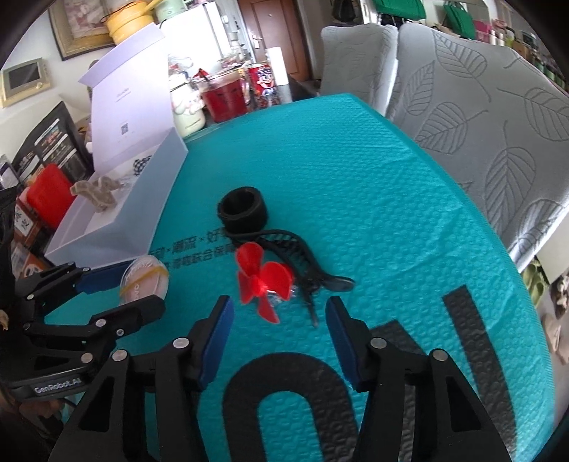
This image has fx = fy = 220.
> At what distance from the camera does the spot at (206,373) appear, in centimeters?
6.7cm
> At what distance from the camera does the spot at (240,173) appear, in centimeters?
25.0cm
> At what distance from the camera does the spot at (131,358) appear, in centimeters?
6.3cm
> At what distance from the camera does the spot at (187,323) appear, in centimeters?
15.0cm
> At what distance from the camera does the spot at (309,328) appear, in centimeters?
13.2cm
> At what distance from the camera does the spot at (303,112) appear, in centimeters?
29.9cm
